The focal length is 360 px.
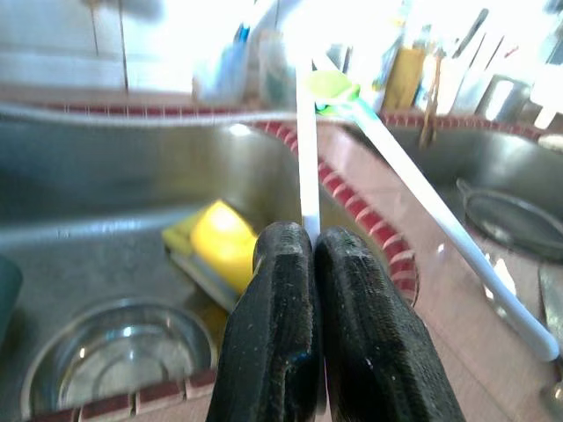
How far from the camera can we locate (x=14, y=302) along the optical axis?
317 mm

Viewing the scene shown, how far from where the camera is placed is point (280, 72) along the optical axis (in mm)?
409

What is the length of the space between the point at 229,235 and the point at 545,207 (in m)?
0.574

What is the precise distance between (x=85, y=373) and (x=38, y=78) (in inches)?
13.08

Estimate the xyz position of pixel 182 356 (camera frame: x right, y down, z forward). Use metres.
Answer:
(-0.093, 0.134, 0.322)

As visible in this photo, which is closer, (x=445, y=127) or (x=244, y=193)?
(x=244, y=193)

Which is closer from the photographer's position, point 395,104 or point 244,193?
point 244,193

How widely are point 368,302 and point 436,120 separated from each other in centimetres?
59.8

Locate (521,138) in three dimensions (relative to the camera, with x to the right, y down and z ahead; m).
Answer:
(0.420, -0.127, 0.625)

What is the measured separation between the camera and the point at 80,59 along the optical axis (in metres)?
0.415

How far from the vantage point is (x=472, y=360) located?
0.183 meters

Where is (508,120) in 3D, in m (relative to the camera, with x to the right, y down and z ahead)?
(0.412, -0.163, 0.647)

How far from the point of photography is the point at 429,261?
0.822ft

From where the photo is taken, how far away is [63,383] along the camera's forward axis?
0.963 ft

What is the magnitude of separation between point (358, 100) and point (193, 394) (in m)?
0.134

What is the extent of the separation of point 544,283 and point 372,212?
131 millimetres

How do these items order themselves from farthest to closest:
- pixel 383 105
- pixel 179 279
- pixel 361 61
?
1. pixel 383 105
2. pixel 361 61
3. pixel 179 279

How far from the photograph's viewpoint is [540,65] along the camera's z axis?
0.626 metres

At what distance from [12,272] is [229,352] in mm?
358

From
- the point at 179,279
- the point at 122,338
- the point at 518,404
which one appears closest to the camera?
the point at 518,404

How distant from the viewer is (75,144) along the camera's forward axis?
37.8 centimetres

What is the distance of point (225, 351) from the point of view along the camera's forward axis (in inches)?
2.43

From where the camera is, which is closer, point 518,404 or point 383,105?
point 518,404
